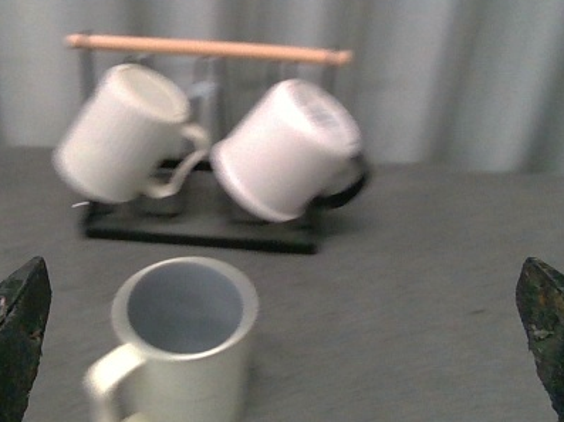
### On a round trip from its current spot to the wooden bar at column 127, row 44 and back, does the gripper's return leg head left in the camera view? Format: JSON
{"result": "no"}

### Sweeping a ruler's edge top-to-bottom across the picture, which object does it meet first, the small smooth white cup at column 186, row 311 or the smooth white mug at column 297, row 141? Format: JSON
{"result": "the smooth white mug"}

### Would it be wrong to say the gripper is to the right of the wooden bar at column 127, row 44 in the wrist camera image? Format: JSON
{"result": "no"}

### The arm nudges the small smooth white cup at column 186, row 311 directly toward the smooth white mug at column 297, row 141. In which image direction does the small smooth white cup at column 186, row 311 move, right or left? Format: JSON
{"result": "right"}

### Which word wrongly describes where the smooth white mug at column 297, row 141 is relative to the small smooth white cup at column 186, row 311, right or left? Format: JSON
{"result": "left"}

